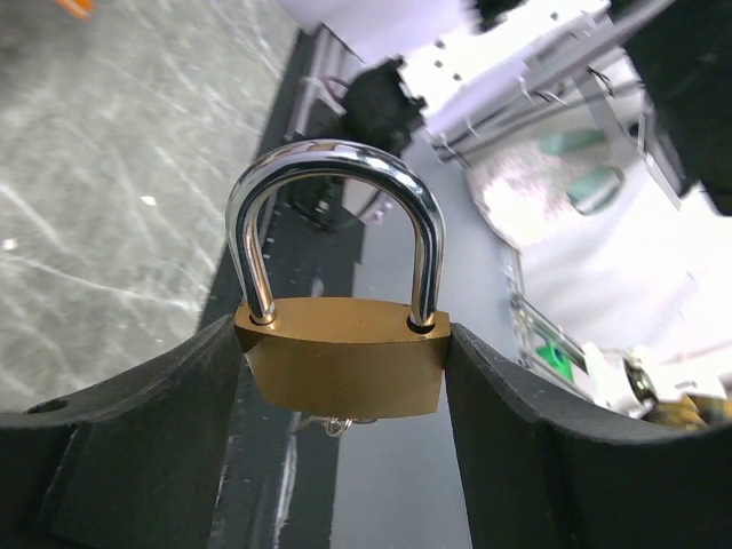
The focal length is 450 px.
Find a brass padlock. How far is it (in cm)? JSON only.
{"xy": [336, 357], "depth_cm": 13.4}
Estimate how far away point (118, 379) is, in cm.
9.3
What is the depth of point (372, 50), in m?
0.739
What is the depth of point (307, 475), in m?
0.374
